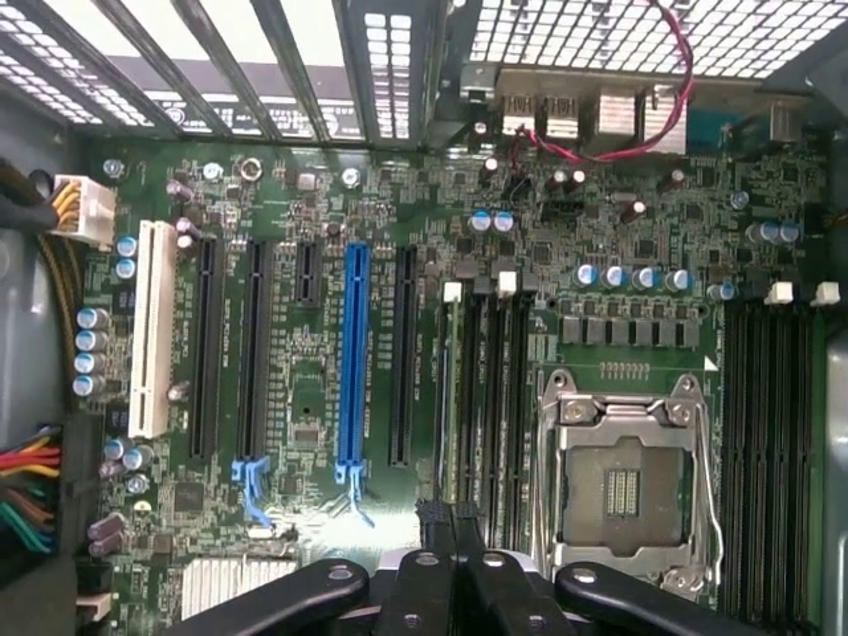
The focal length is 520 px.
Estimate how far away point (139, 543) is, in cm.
21.6
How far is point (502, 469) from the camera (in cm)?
22.0
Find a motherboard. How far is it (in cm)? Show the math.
Position in the image: (486, 327)
Endpoints: (85, 387), (721, 391)
Size in pixels = sqrt((721 - 85)^2 + (391 - 387)^2) = 636 px
Actual size: about 26.7 cm
Depth = focal length * actual size / size in pixels = 520 * 26.7 / 636 = 21.8 cm
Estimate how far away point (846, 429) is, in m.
0.223
